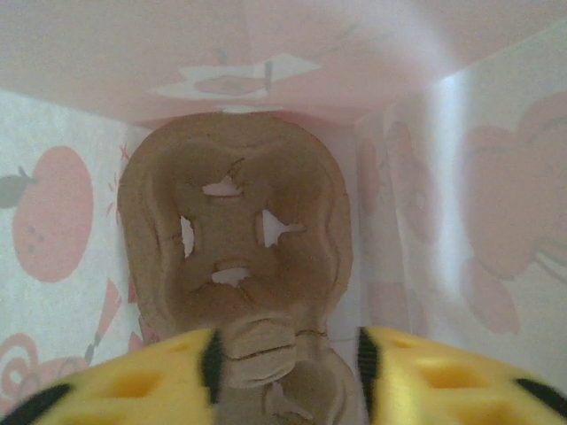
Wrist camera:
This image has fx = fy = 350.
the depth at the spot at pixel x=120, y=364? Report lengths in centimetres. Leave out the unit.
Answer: 7.0
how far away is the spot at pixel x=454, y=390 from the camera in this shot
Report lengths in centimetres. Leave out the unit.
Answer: 6.0
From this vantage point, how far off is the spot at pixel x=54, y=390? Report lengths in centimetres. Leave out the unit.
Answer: 6.1
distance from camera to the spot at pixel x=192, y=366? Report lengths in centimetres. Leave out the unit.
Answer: 7.2
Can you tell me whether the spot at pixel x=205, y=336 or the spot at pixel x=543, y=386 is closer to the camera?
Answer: spot at pixel x=543, y=386
